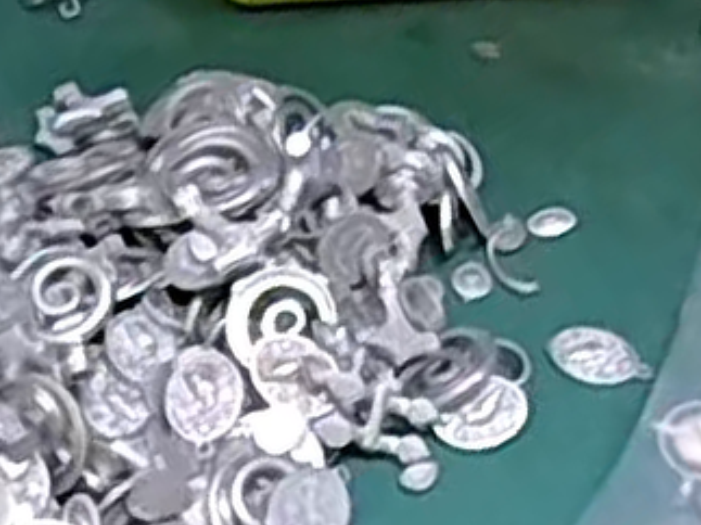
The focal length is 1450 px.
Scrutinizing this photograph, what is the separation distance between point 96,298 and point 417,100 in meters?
0.190

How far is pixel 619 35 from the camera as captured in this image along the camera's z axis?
26.70 inches

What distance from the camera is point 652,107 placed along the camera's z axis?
0.635 meters

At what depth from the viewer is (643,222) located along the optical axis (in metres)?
0.579

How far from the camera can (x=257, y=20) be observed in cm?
68.3

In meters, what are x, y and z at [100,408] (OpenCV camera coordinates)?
(-0.081, 0.048, 0.479)

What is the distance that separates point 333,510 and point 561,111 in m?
0.243

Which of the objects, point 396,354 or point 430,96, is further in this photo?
point 430,96

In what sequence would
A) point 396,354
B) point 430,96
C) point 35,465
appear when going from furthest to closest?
point 430,96, point 396,354, point 35,465

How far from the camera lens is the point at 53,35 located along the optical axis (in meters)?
0.673

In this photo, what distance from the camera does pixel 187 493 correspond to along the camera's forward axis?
45.9cm

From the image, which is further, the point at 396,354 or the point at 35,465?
the point at 396,354

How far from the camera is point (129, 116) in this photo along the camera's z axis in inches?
23.85

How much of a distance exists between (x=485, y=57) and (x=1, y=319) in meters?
0.269

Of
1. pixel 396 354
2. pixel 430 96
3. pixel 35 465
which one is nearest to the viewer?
pixel 35 465

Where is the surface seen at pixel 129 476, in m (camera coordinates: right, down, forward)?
(-0.069, 0.067, 0.462)

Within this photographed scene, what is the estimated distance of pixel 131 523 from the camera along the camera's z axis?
45.5 cm

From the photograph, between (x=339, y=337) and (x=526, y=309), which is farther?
(x=526, y=309)

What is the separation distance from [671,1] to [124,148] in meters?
0.292

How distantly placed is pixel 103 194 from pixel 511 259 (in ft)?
0.516

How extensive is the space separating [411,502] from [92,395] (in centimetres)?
11.0

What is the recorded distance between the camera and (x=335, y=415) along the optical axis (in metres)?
0.477

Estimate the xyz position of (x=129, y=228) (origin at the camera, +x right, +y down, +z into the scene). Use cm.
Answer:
(-8.1, -1.2, 53.2)
